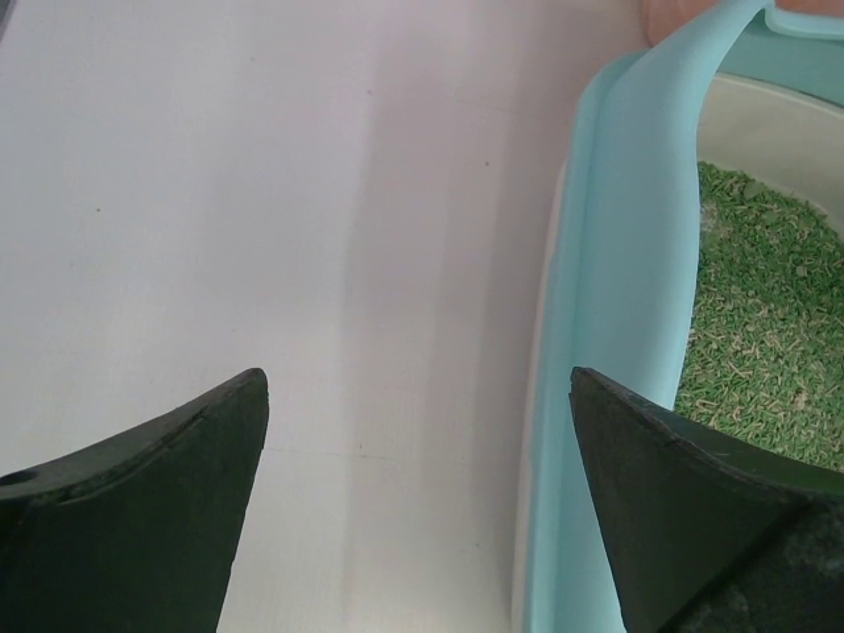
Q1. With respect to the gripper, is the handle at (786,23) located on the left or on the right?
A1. Right.

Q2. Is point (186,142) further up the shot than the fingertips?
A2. Yes.

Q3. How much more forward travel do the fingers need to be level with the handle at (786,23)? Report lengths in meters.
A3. Roughly 0.230m.

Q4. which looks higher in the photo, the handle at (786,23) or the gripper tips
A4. The handle at (786,23).

